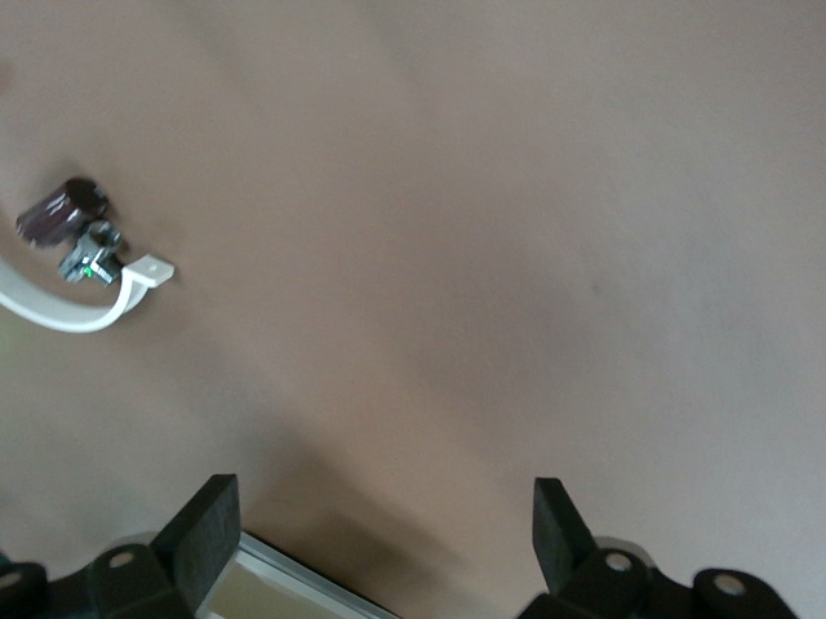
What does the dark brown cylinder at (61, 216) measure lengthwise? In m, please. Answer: 0.065 m
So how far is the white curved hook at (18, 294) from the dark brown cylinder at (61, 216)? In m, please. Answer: 0.114 m
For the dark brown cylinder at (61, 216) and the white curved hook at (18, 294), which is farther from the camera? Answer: the white curved hook
